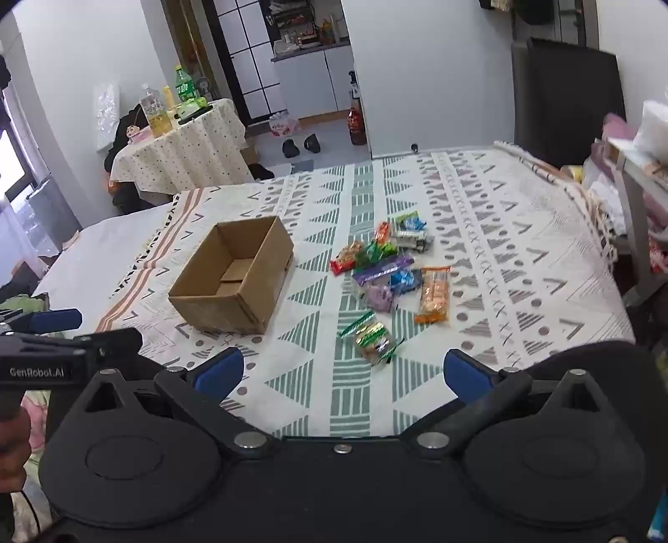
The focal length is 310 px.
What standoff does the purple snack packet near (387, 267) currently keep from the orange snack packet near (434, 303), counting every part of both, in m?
about 0.021 m

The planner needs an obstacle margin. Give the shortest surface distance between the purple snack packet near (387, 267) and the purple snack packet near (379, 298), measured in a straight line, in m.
about 0.016 m

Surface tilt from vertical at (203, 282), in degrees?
about 2°

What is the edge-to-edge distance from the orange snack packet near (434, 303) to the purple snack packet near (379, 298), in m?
about 0.038 m

